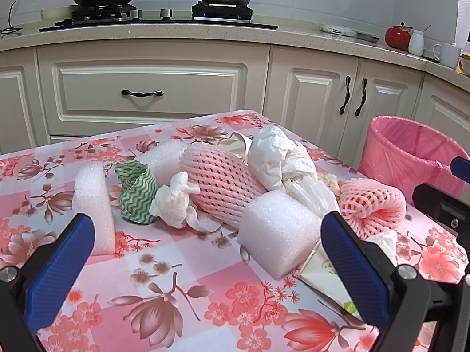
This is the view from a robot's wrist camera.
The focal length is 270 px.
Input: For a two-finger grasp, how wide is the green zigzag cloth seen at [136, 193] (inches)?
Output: The green zigzag cloth seen at [136, 193] has a width of 1.7 inches.
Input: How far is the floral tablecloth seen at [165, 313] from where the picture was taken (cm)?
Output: In this image, the depth of the floral tablecloth seen at [165, 313] is roughly 20.8 centimeters.
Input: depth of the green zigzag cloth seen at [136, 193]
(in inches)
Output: The depth of the green zigzag cloth seen at [136, 193] is 11.6 inches.
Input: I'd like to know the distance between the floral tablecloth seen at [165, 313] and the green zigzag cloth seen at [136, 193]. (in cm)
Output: The distance from the floral tablecloth seen at [165, 313] to the green zigzag cloth seen at [136, 193] is 13.5 centimeters.
